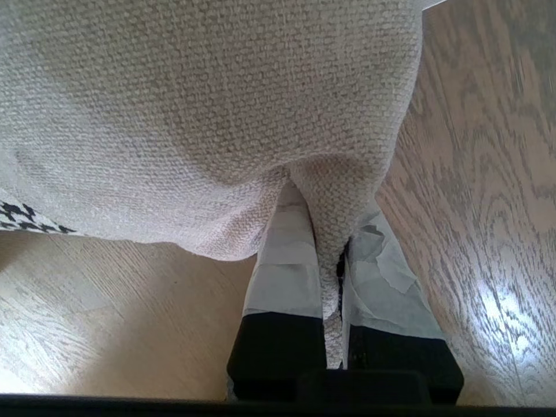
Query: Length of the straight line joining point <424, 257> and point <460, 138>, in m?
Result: Around 0.125m, point to point.
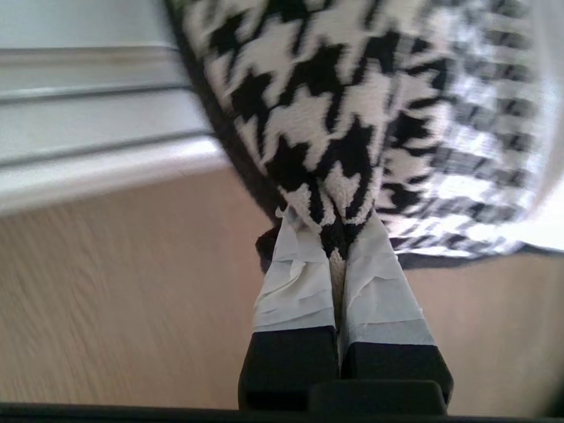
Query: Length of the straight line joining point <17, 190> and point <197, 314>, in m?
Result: Around 0.239m, point to point.
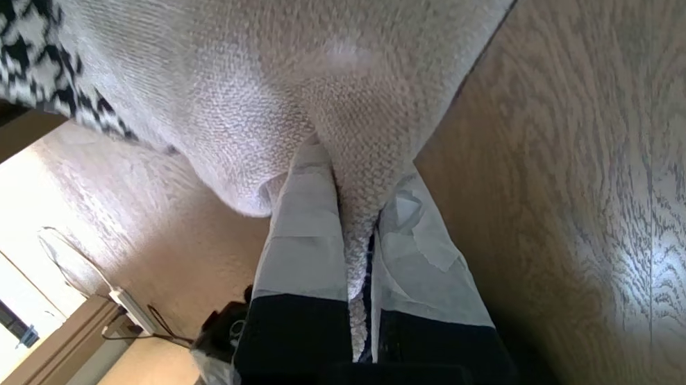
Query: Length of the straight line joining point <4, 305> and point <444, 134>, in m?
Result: Around 3.793m, point to point.
